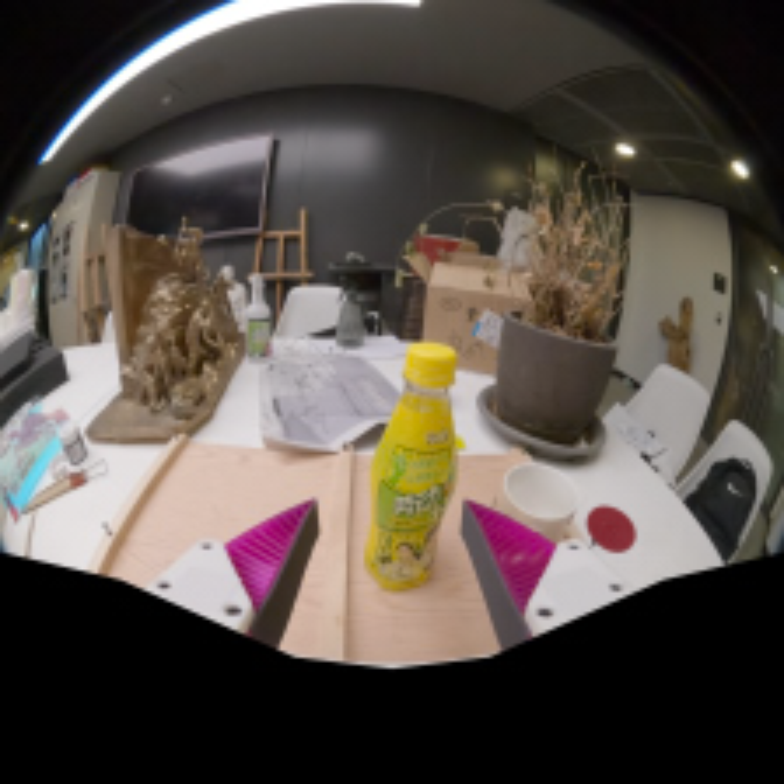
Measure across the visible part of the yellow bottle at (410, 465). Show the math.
Actual size ≈ 5.1 cm
Edges: (377, 459), (452, 474)
Size in pixels = sqrt((452 - 377)^2 + (474 - 459)^2) = 76 px
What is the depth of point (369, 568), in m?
0.26
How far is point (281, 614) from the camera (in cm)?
8.2
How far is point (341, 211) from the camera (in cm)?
207.0
